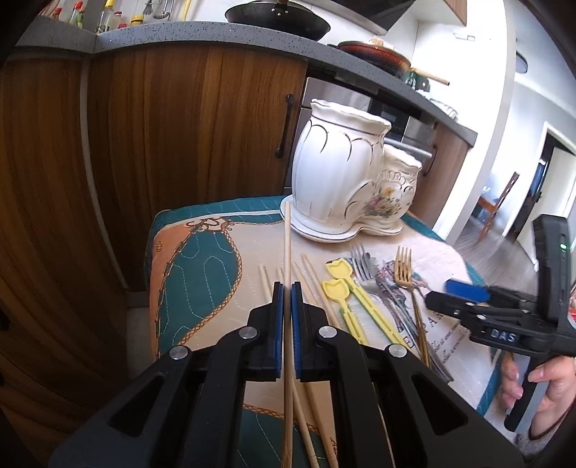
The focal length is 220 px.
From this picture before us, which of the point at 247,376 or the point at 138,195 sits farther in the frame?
the point at 138,195

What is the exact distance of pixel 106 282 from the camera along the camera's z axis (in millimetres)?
389

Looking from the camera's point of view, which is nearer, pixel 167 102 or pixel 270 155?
pixel 167 102

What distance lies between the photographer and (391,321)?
0.181m

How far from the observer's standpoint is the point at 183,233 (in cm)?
22.0

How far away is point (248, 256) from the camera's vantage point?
21.5cm

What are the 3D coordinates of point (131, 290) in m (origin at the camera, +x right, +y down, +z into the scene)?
(-0.474, 0.167, 0.547)

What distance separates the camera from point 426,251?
0.957 ft

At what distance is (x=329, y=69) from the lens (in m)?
0.419

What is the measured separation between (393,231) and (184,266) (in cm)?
25.7

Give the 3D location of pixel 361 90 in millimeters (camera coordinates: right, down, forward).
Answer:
(243, -467, 569)

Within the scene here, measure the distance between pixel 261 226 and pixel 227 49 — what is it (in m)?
0.357

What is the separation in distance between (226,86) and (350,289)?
1.364 ft

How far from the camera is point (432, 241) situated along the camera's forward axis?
1.048 feet

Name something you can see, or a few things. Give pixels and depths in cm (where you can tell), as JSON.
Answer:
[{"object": "single wooden chopstick", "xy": [287, 237]}, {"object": "small desk", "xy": [202, 251], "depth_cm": 20.4}, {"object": "white ceramic holder", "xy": [338, 172], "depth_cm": 19.1}, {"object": "gold fork", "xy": [405, 266], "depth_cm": 25.2}]

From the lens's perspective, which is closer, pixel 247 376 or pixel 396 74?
pixel 247 376

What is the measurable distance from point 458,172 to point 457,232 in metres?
0.404

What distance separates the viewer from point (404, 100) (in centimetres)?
55.3
